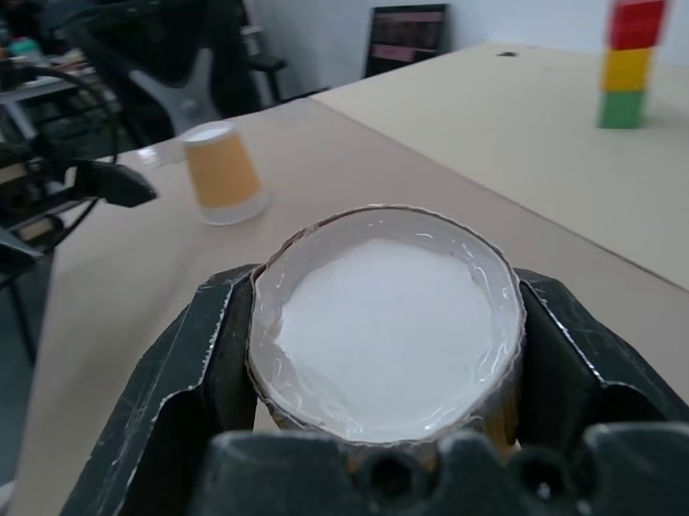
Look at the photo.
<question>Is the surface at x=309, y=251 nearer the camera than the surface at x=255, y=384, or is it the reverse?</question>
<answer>surface at x=255, y=384</answer>
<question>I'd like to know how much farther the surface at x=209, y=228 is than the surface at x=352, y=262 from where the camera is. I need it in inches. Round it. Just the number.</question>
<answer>13</answer>
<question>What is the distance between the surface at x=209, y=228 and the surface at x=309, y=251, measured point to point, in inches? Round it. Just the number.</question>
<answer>14</answer>
